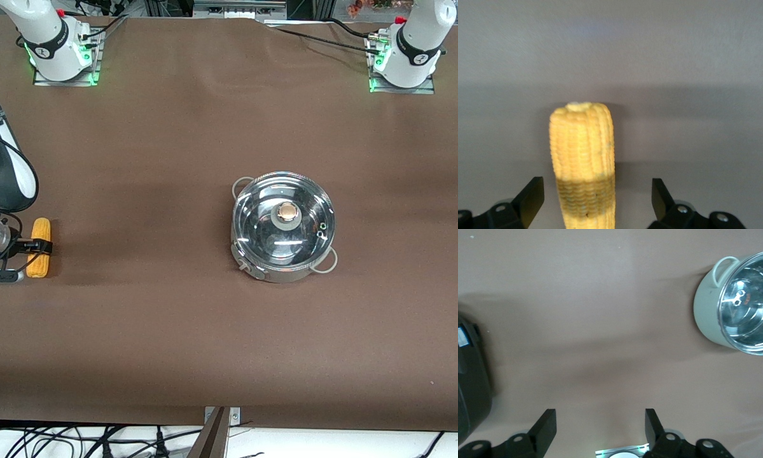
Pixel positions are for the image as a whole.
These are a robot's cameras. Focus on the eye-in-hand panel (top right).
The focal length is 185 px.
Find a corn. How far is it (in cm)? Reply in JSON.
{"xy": [583, 152], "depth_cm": 12.8}
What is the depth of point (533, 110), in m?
0.165
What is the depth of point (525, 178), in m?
0.182
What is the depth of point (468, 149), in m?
0.174
